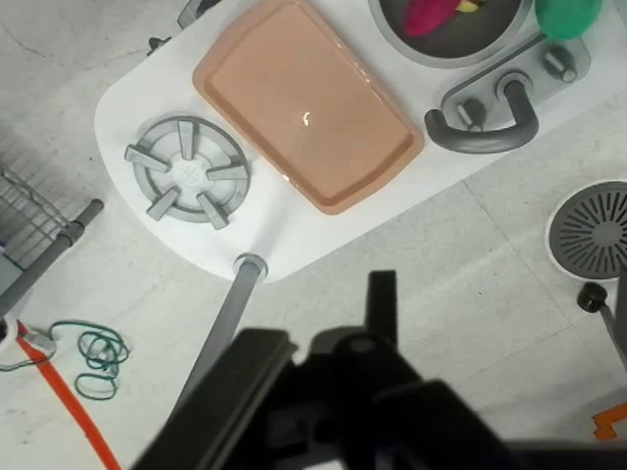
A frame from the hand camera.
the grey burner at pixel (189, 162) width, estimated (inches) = 5.4
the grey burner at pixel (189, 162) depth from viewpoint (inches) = 28.2
